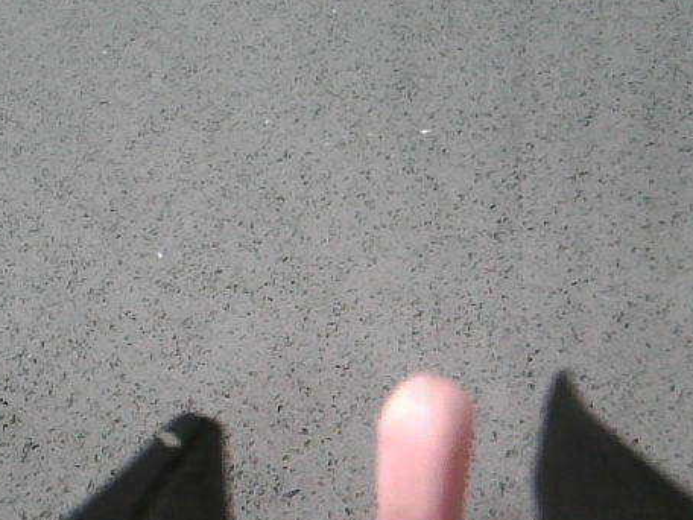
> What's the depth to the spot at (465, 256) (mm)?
The camera is 334 mm from the spot at (465, 256).
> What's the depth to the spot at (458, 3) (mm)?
The camera is 442 mm from the spot at (458, 3).
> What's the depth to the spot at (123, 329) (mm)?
The camera is 366 mm from the spot at (123, 329).
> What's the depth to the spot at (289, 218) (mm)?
The camera is 378 mm from the spot at (289, 218).
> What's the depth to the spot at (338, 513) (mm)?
The camera is 282 mm from the spot at (338, 513).
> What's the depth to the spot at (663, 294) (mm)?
The camera is 297 mm from the spot at (663, 294).
